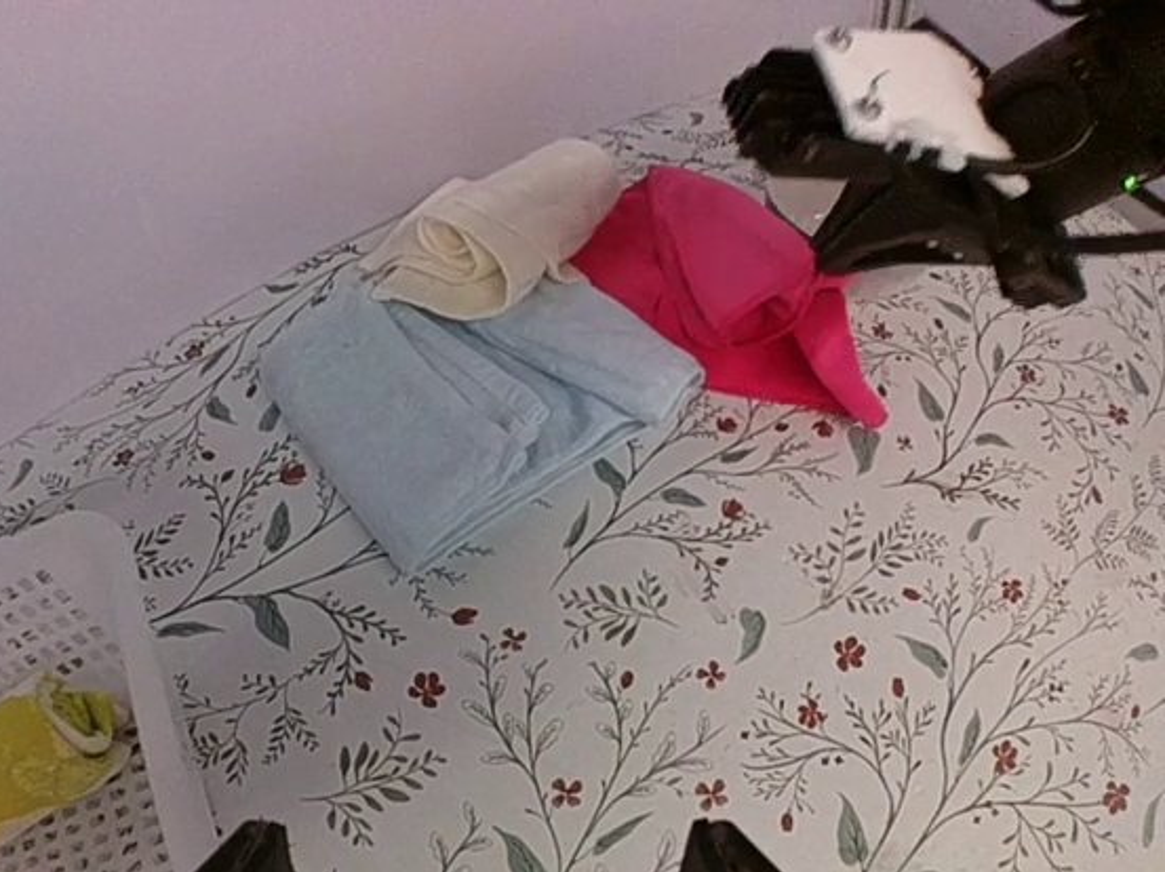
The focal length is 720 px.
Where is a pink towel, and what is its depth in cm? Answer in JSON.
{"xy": [689, 251], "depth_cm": 37.7}
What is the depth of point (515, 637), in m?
0.33
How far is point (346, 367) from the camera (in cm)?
39.8
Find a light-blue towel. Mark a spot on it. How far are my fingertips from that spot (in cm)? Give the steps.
Where the fingertips would meet: at (486, 859), depth ≈ 9.4 cm
Light-blue towel: at (437, 422), depth ≈ 37.1 cm
Forward = object depth - fingertip depth = 37.1 - 9.4 = 27.7 cm
Right of the fingertips ≈ -2.5 cm
Down from the fingertips ≈ -9.0 cm
Total distance = √(forward² + right² + down²) = √(27.7² + (-2.5)² + (-9.0)²) = 29.2 cm
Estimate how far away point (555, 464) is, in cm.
35.9
